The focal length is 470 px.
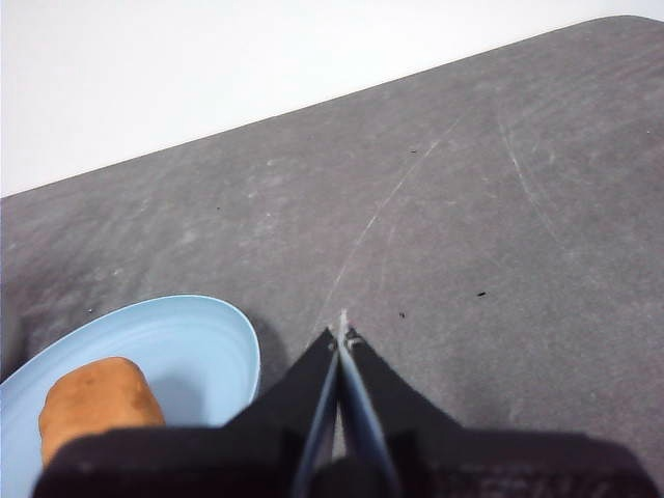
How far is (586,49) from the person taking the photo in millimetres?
615

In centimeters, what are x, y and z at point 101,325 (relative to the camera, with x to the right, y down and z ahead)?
(-17.9, 5.8, 35.3)

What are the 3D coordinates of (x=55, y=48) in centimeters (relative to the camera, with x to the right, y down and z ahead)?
(-42.0, -29.5, 69.1)

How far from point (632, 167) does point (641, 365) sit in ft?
0.652

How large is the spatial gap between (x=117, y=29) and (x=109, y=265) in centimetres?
40.4

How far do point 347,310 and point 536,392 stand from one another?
0.132 metres

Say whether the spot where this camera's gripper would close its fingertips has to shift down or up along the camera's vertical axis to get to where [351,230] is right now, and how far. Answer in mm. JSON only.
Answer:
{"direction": "up", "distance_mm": 41}

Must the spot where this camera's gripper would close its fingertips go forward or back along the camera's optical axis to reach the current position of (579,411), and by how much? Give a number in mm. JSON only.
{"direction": "forward", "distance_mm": 90}

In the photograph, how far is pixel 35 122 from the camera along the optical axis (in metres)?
0.746

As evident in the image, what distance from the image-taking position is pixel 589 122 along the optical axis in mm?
448

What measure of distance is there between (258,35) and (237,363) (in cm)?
56.2

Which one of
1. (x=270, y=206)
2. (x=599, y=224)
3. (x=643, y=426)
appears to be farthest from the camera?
(x=270, y=206)

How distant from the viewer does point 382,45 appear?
0.722m

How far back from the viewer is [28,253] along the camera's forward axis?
1.849 ft

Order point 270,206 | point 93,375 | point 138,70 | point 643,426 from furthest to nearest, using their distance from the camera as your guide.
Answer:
1. point 138,70
2. point 270,206
3. point 93,375
4. point 643,426

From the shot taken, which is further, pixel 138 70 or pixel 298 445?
pixel 138 70

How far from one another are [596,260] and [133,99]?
2.294ft

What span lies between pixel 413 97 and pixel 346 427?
0.601m

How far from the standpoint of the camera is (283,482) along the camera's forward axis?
0.192 ft

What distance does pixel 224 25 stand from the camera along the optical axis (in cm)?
69.2

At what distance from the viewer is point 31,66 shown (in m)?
0.702

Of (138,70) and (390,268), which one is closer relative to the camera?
(390,268)

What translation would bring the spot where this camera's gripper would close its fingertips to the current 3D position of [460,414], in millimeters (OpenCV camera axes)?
(61, 59, 106)

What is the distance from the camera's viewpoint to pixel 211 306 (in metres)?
0.337

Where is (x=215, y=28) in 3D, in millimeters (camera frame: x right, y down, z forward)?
(-184, -324, 693)

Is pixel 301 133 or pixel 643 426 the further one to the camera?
pixel 301 133

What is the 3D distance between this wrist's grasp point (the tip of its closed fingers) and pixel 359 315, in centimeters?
18.7
